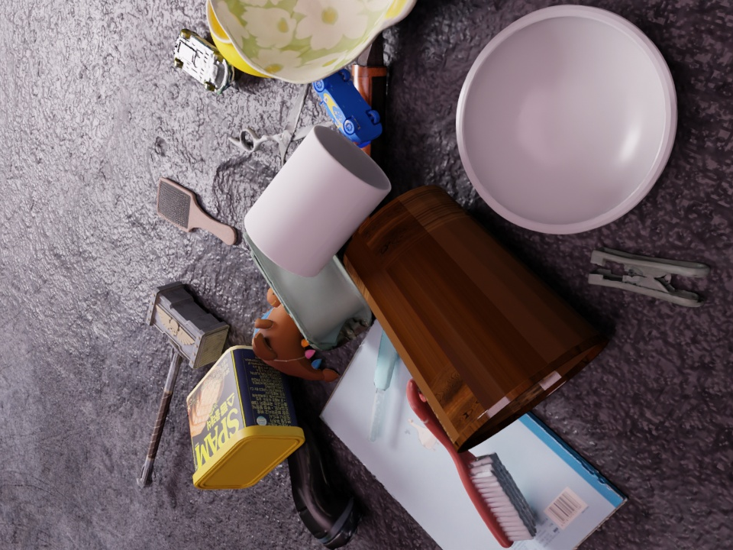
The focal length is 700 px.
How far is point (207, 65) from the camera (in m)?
0.702
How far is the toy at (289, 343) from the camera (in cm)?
70.8
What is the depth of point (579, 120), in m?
0.461
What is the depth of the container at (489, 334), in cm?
53.1
